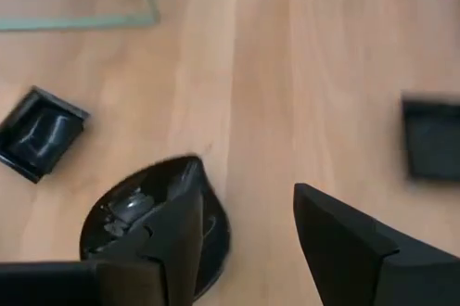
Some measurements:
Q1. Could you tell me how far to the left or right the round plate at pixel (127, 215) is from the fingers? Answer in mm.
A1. left by 64

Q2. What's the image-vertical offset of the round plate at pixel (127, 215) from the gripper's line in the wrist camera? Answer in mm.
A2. down by 47

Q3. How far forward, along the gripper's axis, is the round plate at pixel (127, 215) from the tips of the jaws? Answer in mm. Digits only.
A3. 57

